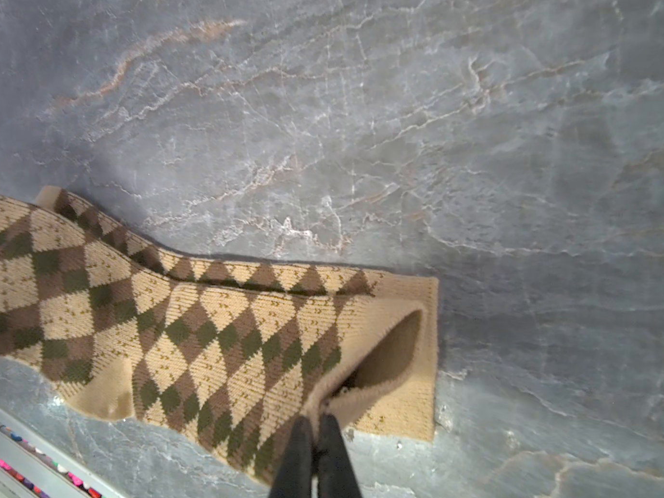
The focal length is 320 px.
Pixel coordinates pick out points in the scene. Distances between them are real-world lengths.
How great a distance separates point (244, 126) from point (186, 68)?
2.20 inches

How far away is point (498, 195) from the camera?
146mm

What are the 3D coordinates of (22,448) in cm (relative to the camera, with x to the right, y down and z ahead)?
(-26.0, 15.7, 25.2)

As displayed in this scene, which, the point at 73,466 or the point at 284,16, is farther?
the point at 73,466

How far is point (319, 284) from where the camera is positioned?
168mm

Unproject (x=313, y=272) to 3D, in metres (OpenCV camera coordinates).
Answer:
(-0.010, 0.011, 0.170)

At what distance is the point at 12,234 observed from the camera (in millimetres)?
175

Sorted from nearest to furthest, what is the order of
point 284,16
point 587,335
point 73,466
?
point 587,335 → point 284,16 → point 73,466

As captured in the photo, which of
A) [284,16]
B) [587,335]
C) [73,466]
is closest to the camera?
[587,335]

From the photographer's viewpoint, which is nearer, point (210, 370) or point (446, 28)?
point (446, 28)

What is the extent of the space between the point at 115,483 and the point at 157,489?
0.126 ft

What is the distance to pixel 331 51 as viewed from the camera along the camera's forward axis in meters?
0.17

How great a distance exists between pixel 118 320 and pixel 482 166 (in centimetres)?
22.0

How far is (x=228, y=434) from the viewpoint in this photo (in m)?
0.17

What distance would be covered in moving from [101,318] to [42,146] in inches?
5.76

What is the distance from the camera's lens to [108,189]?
21.5cm

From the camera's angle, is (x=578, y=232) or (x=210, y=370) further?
(x=210, y=370)

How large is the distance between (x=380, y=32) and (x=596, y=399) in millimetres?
176

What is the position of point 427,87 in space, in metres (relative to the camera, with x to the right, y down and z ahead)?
(0.043, -0.070, 0.154)

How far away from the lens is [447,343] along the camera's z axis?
152 millimetres

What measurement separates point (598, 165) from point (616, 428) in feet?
0.32

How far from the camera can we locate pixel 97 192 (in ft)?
0.72

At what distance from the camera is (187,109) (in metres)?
0.20
